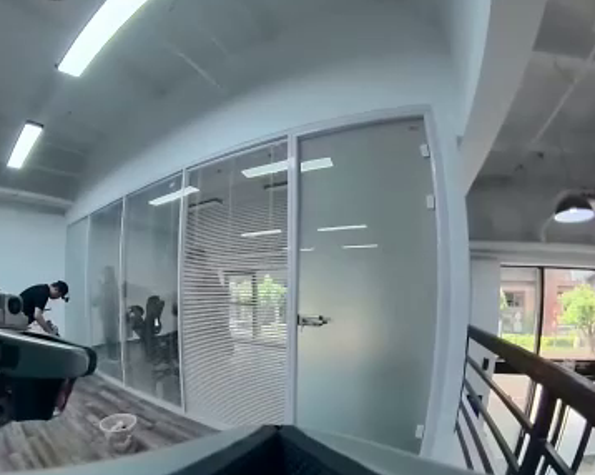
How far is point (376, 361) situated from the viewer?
4.375 feet

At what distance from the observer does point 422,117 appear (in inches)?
59.36

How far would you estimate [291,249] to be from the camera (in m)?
1.655

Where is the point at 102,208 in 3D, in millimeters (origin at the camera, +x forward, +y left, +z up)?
(2820, 2510, 495)

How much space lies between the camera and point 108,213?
2733 mm

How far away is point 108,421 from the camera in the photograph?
1189 mm

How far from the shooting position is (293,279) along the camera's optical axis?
161.4cm

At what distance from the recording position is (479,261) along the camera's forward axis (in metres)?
3.825

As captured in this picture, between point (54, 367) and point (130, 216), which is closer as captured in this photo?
point (54, 367)

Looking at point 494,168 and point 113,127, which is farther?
point 494,168

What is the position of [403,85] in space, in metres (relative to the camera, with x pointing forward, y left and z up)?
(1.565, -0.688, 1.027)

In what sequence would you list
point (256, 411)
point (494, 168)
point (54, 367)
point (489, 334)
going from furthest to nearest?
point (494, 168)
point (256, 411)
point (489, 334)
point (54, 367)

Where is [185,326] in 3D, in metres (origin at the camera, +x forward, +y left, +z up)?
(1.913, 0.958, -0.726)

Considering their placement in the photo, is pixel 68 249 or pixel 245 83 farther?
pixel 68 249

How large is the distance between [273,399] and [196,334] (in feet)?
2.716

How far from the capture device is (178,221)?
7.015 feet

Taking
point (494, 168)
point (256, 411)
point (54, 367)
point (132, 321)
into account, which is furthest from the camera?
point (494, 168)

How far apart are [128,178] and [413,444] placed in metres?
3.617

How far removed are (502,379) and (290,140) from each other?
195.92 inches

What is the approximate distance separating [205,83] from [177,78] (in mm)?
490

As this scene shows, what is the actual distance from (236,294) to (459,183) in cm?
160.0

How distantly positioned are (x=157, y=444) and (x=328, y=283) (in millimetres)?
1732

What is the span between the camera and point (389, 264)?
142.9cm
